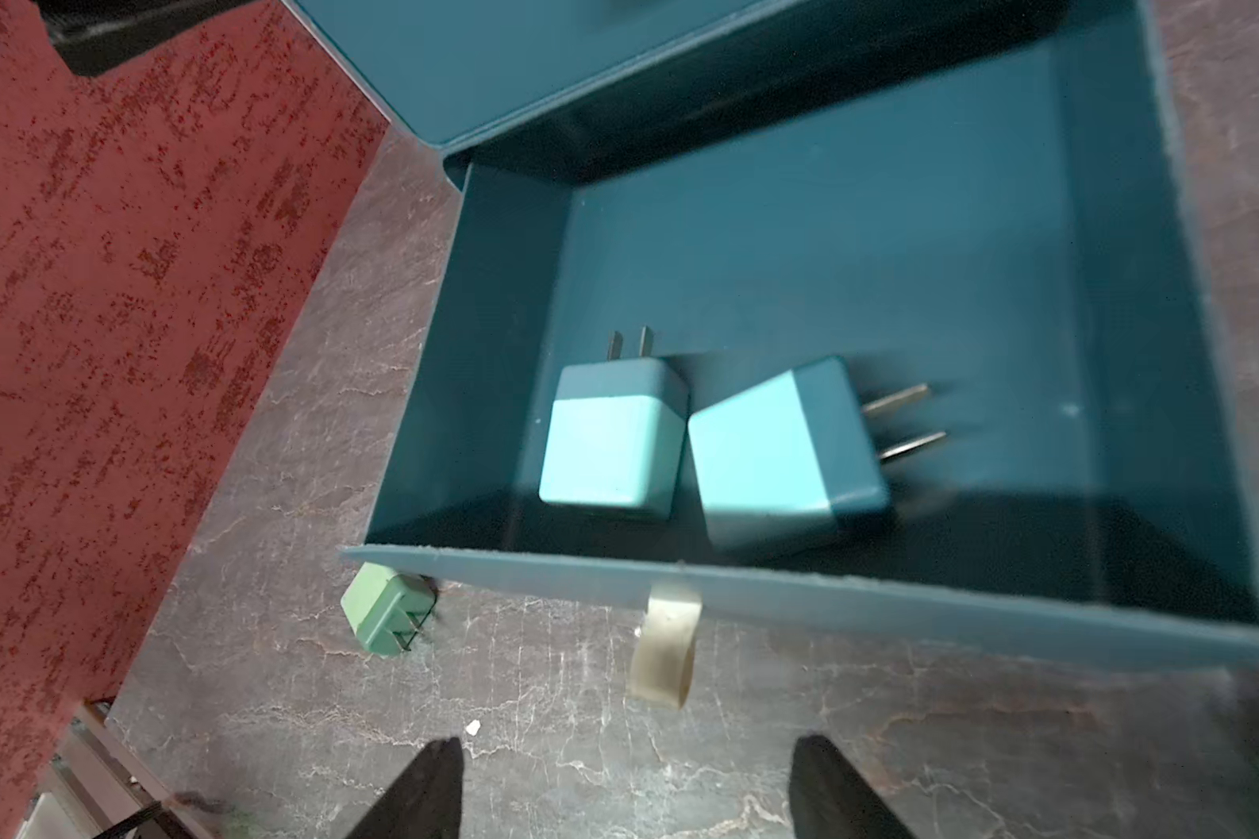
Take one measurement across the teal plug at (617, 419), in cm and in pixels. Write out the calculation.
Actual size: about 4.5 cm
Opposite edges: (604, 510), (627, 359)
Size in the image = sqrt((627 - 604)^2 + (510 - 359)^2) = 153 px
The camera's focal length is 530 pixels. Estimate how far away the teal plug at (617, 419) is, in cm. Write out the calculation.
Distance = focal length * actual size / size in the image = 530 * 4.5 / 153 = 15.6 cm
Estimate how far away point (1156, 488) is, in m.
0.097
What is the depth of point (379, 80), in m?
0.166
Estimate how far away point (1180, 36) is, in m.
0.227
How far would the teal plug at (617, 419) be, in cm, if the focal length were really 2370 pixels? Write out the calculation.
Distance = focal length * actual size / size in the image = 2370 * 4.5 / 153 = 69.7 cm
